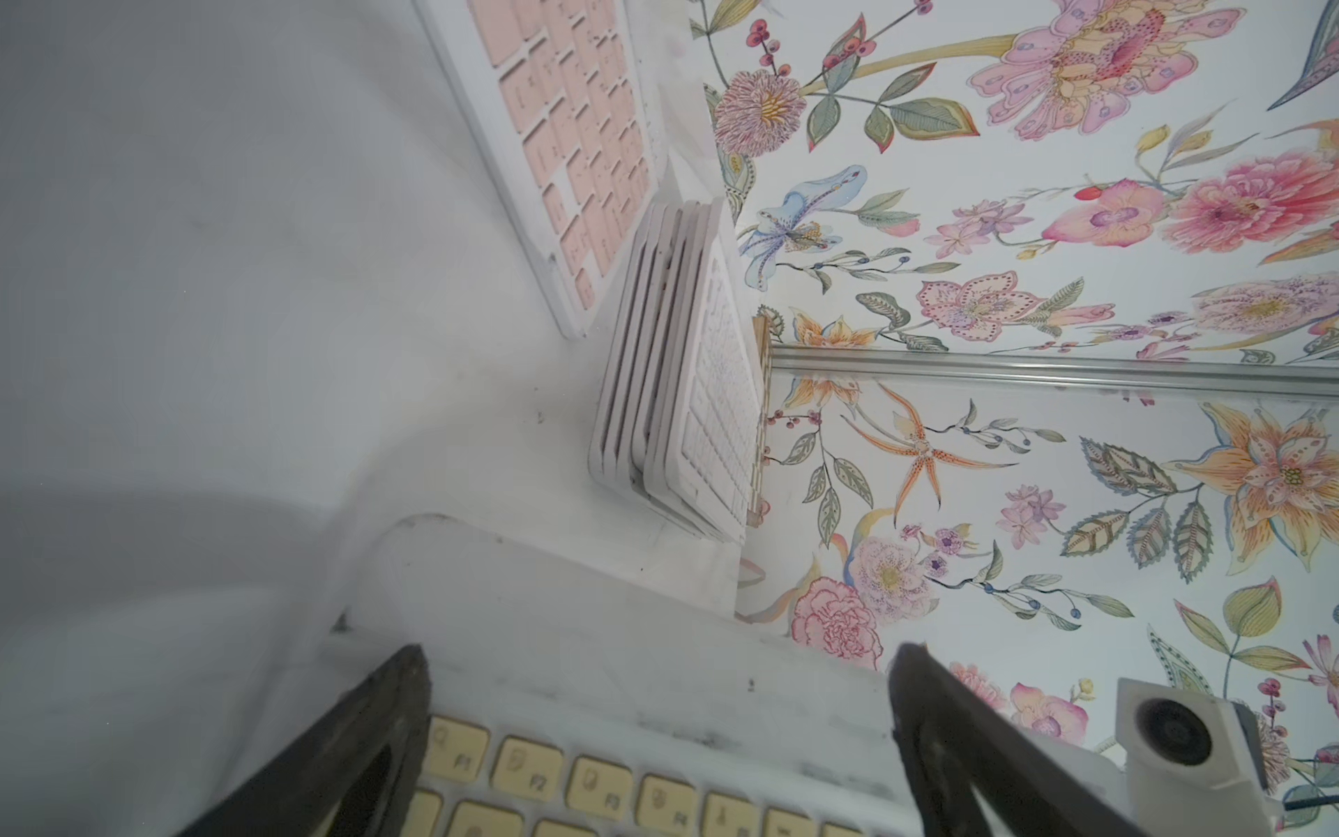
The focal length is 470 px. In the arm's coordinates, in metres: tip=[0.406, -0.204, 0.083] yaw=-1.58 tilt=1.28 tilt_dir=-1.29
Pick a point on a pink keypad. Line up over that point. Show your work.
Pink keypad: pixel (523, 94)
Spot straight below the gripper: (391, 609)
Gap right in the image ≈ 0.062 m
Gap up in the image ≈ 0.131 m
Image right, in the arm's axes = (cos(yaw), sin(yaw)) = (cos(-1.58), sin(-1.58)) = (-0.009, -1.000)
Image up, in the arm's axes = (-sin(yaw), cos(yaw)) = (1.000, -0.009)
Move = gap right × image right + gap up × image up = 0.062 × (-0.009, -1.000) + 0.131 × (1.000, -0.009) = (0.130, -0.063) m
Target = tip + move = (0.406, -0.204) + (0.130, -0.063) = (0.536, -0.267) m
Distance to move = √(0.130² + (-0.063)²) = 0.144 m
Lined up before the move (within 0.02 m)? 0.144 ≥ 0.02, so no
